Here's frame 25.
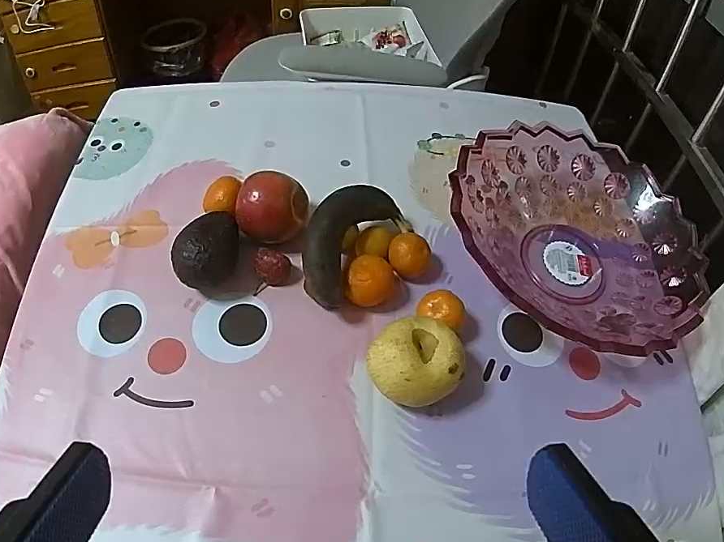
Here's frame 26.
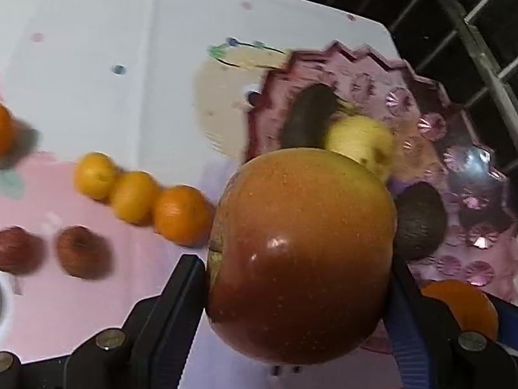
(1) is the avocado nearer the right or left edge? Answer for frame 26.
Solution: Right
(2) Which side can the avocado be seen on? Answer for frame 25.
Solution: Left
